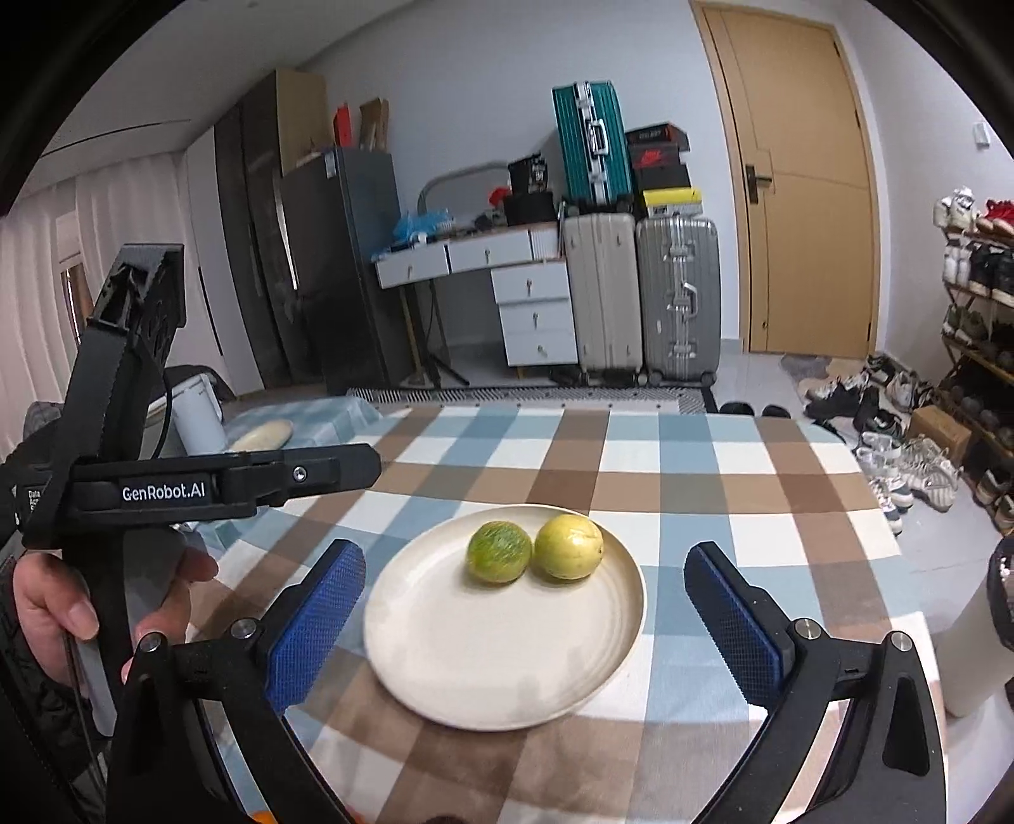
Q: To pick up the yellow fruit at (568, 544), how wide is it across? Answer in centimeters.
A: ~4.9 cm
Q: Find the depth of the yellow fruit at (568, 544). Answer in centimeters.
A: ~26.1 cm
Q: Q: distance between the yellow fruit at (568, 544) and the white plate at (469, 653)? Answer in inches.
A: ~4.1 in
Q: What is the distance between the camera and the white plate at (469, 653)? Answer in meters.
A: ~0.235 m
